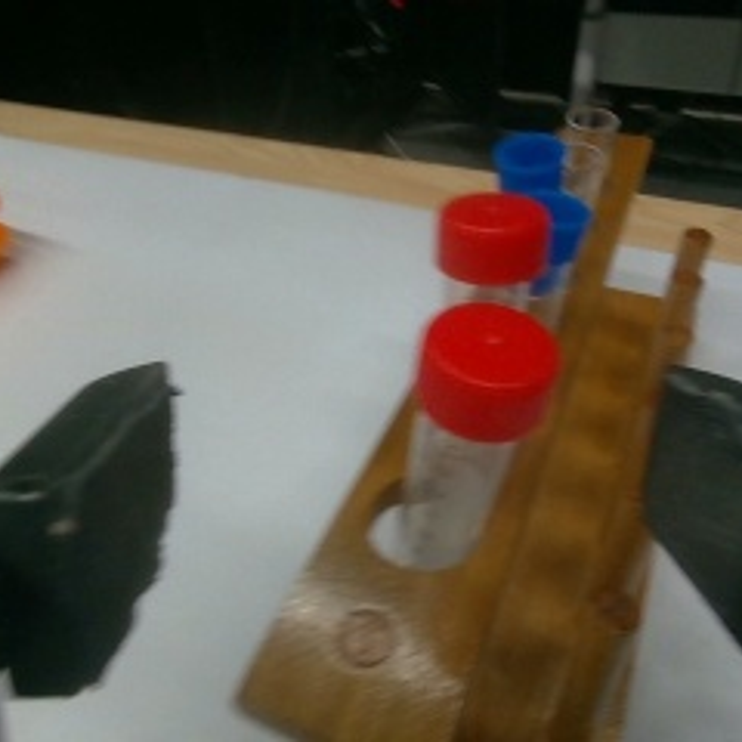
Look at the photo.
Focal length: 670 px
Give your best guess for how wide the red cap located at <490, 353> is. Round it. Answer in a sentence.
A grasp on the red cap located at <490, 353> requires a jaw opening of about 0.02 meters.
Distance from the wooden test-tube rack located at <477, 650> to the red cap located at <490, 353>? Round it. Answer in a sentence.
The vector from the red cap located at <490, 353> to the wooden test-tube rack located at <477, 650> has a length of 0.05 meters.
